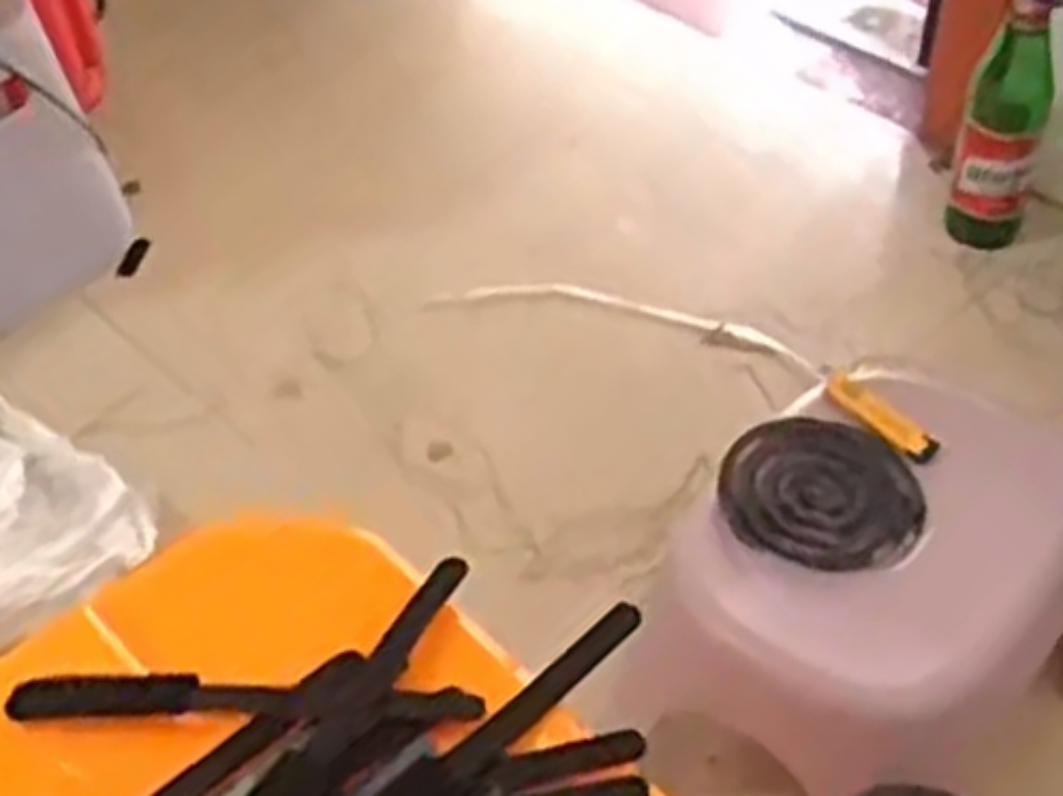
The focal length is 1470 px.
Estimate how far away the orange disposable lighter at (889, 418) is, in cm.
92.7
